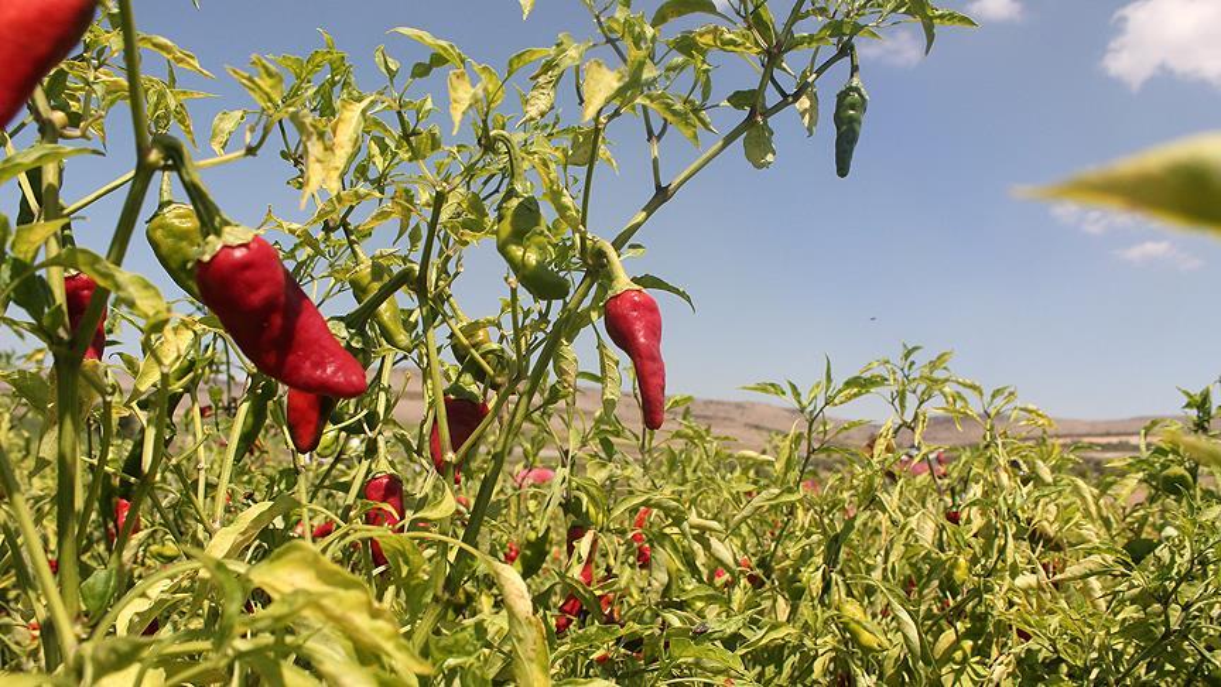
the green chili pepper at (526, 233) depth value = 69.8 centimeters
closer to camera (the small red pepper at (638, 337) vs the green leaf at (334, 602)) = the green leaf
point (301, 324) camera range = 62.1 centimeters
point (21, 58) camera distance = 52.5 centimeters
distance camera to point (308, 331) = 62.5 centimeters
